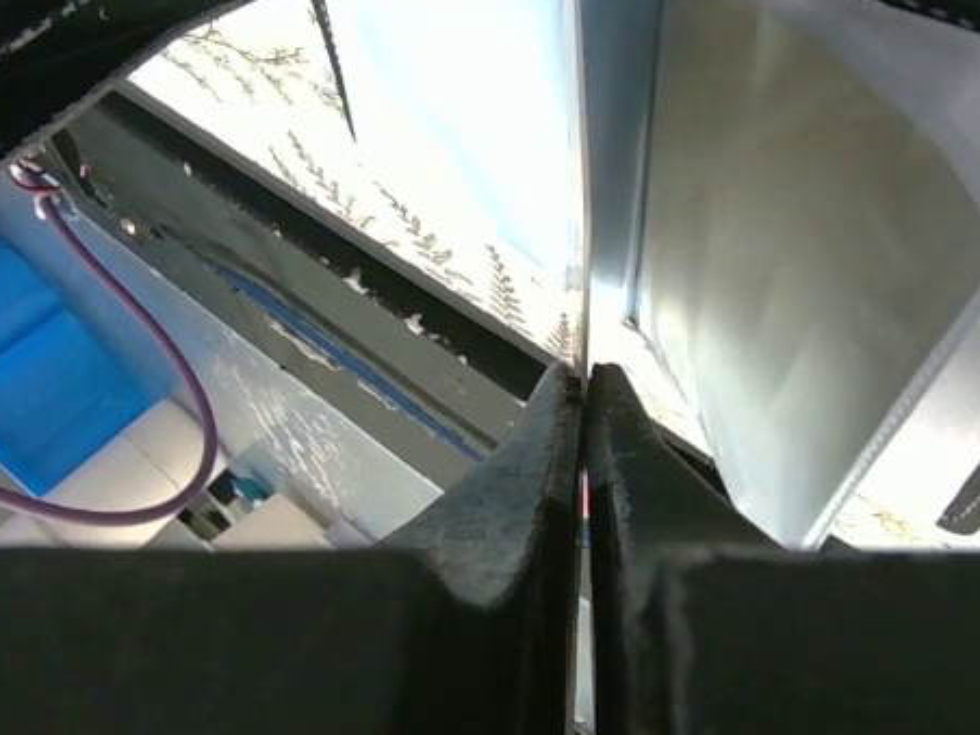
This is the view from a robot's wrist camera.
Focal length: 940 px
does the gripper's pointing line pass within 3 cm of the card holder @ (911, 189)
No.
